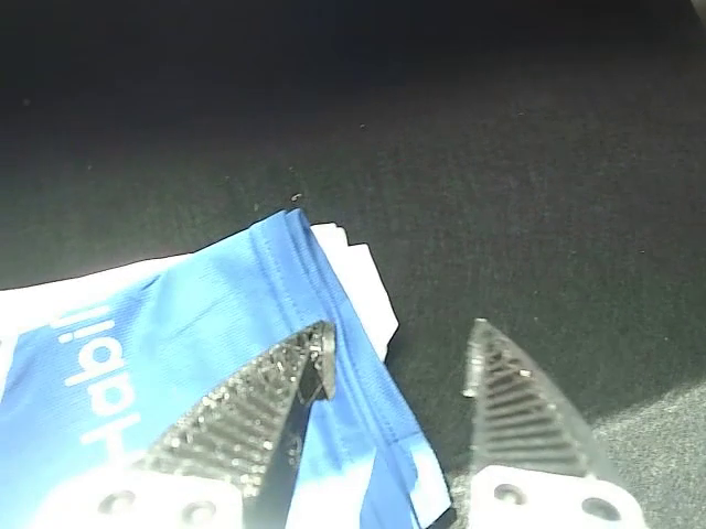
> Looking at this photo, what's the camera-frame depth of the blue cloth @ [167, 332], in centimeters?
20.4 centimeters
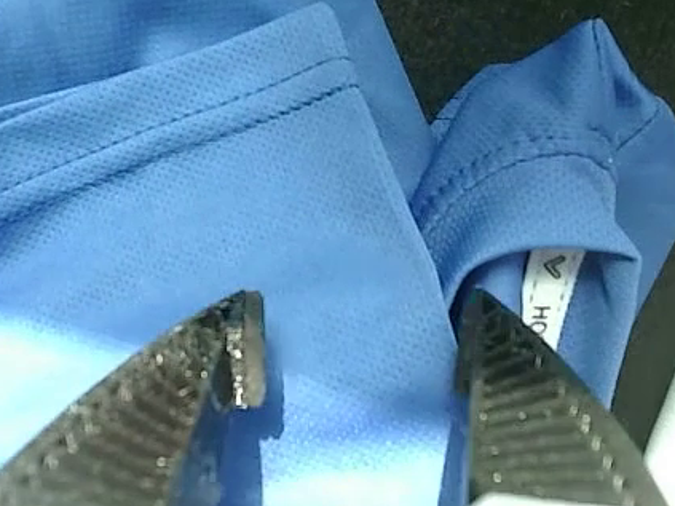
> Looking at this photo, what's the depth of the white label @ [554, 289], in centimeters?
13.7 centimeters
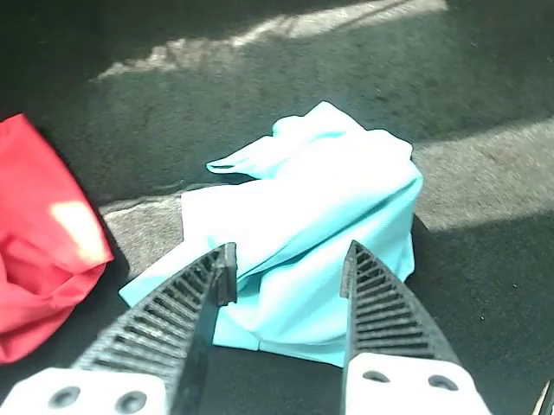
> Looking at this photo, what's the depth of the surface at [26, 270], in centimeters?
30.8 centimeters
